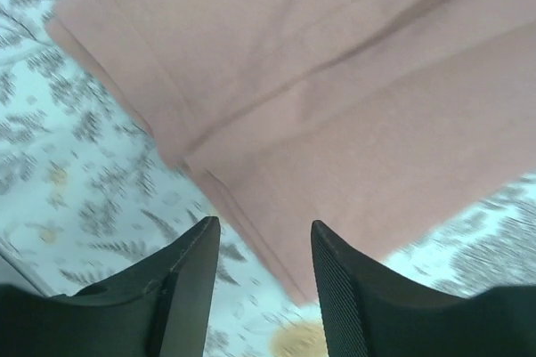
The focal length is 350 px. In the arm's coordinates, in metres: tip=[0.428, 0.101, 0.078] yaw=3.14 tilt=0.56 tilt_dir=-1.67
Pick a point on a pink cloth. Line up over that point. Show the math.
Pink cloth: at (362, 100)
Where the gripper would land: (257, 180)
Error right in the image ≈ 0.059 m
Error up in the image ≈ 0.047 m
Image right, in the arm's axes = (cos(yaw), sin(yaw)) = (cos(3.14), sin(3.14)) = (-1.000, 0.002)
Image up, in the arm's axes = (-sin(yaw), cos(yaw)) = (-0.002, -1.000)
Move = error right × image right + error up × image up = 0.059 × (-1.000, 0.002) + 0.047 × (-0.002, -1.000) = (-0.059, -0.047) m
Target = tip + move = (0.428, 0.101) + (-0.059, -0.047) = (0.369, 0.054) m
Length of the move = √((-0.059)² + (-0.047)²) = 0.075 m
Lined up to begin with (within 0.02 m)? 0.075 ≥ 0.02, so no
